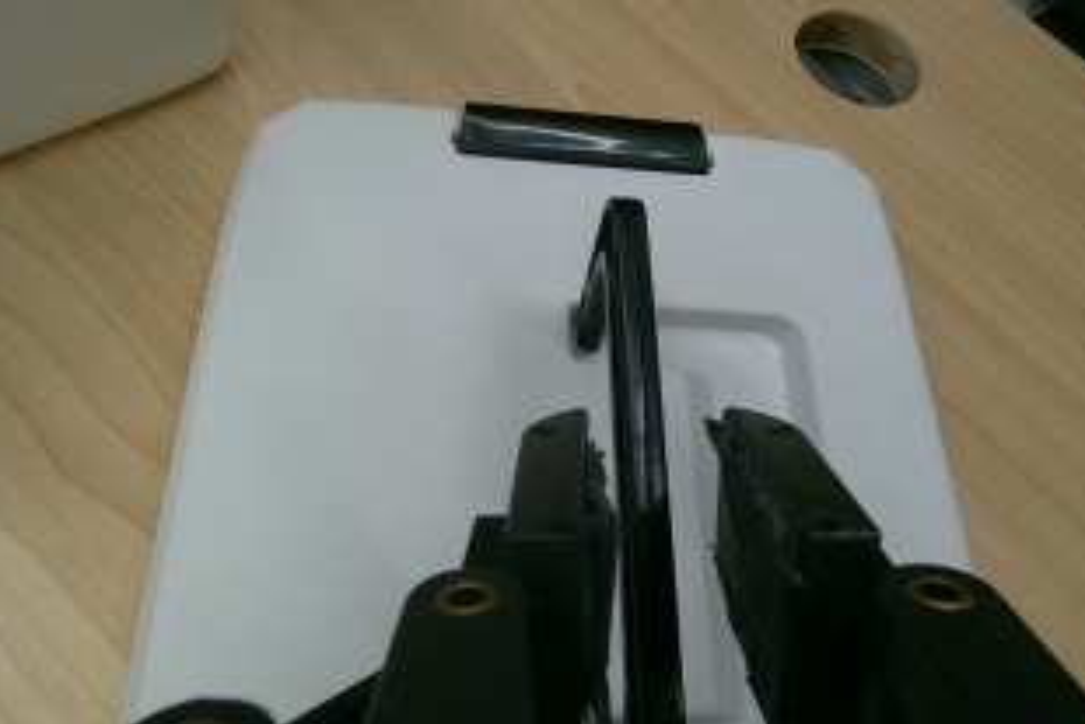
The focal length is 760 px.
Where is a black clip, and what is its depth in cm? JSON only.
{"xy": [582, 138], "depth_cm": 20.3}
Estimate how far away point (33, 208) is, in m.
0.20
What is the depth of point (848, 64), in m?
0.30
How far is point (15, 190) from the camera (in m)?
0.20
